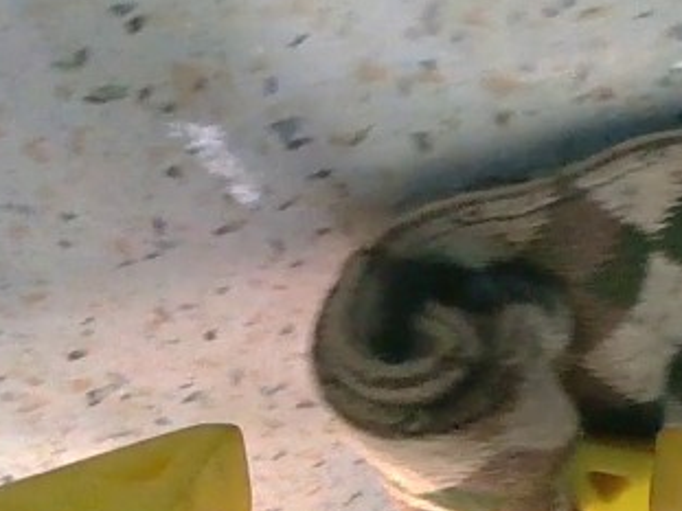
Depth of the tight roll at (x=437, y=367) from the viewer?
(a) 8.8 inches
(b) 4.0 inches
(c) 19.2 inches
b
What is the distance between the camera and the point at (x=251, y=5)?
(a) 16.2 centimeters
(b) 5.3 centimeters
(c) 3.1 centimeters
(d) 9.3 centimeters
d
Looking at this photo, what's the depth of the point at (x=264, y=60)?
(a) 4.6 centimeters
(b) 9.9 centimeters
b
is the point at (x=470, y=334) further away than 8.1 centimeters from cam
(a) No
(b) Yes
b
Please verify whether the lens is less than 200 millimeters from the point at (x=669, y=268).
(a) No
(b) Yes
b
